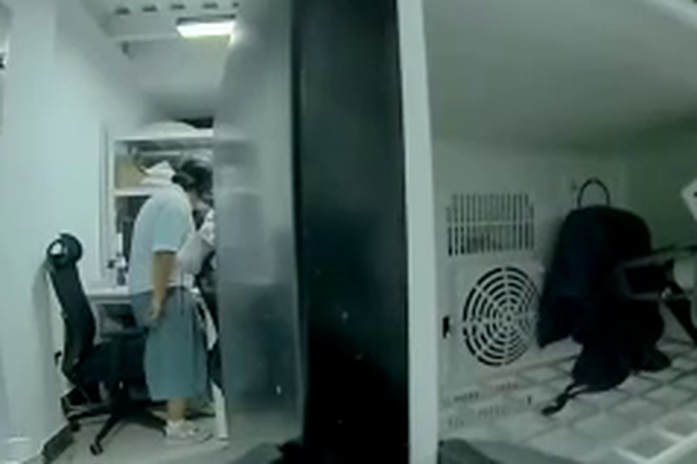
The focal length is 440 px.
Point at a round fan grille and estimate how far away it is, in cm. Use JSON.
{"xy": [503, 302], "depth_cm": 33.7}
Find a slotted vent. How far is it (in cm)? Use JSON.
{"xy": [485, 223], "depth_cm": 34.4}
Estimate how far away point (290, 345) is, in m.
0.094
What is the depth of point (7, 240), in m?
1.806
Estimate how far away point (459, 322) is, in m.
0.326
